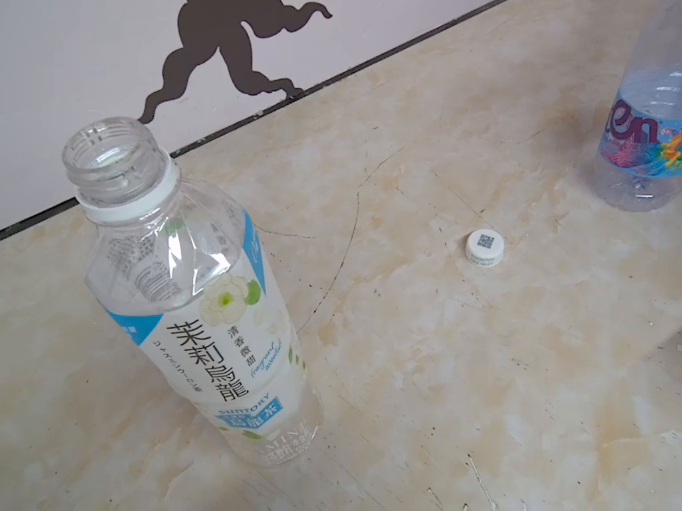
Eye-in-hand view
<question>To slide the bottle located at <182, 283> away from the white cap located at <485, 244>, which way do I push it, left or right, from the camera's view?</question>
<answer>left</answer>
<question>If this photo were mirrored left-to-right, would the white cap located at <485, 244> appear on the right or left of the bottle located at <182, 283>?</question>
<answer>left</answer>
